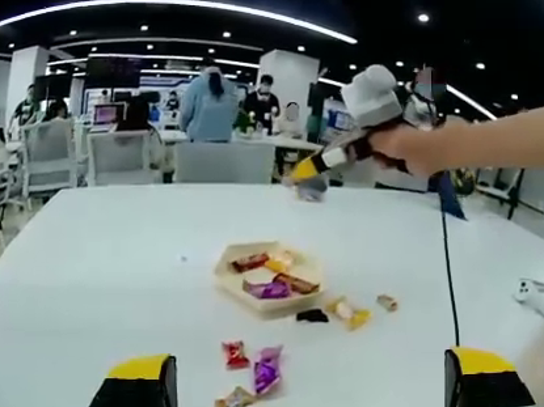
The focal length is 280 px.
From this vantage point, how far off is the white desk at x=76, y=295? 14.9 in
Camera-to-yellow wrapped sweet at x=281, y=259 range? 22.8 in
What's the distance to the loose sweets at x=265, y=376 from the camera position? 11.1 in
